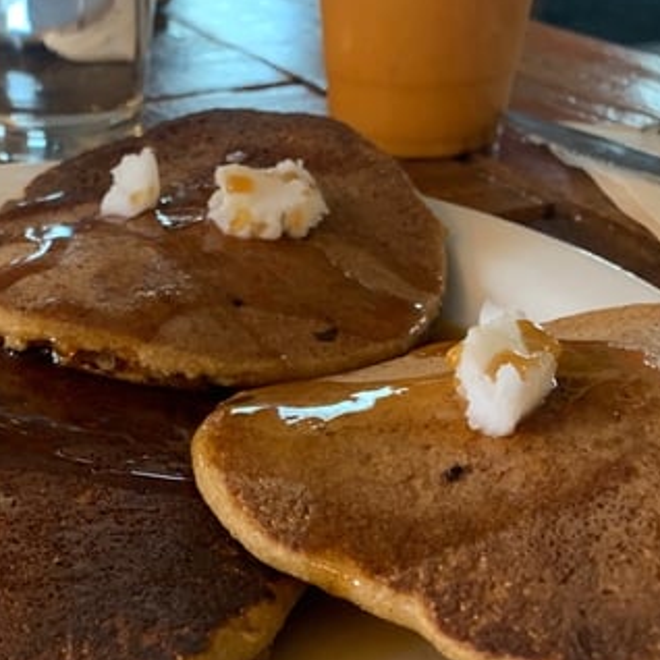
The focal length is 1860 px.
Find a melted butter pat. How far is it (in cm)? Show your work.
Location: (503, 370)
Endpoints: (490, 434), (515, 314)
Apparent size = √((515 - 490)² + (434 - 314)²) = 123 px
Physical size ≈ 2.6 cm
Depth = focal length · physical size / apparent size = 1860 · 2.6 / 123 = 39.3 cm
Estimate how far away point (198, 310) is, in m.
0.448
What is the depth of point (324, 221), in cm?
48.2
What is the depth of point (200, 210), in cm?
48.4
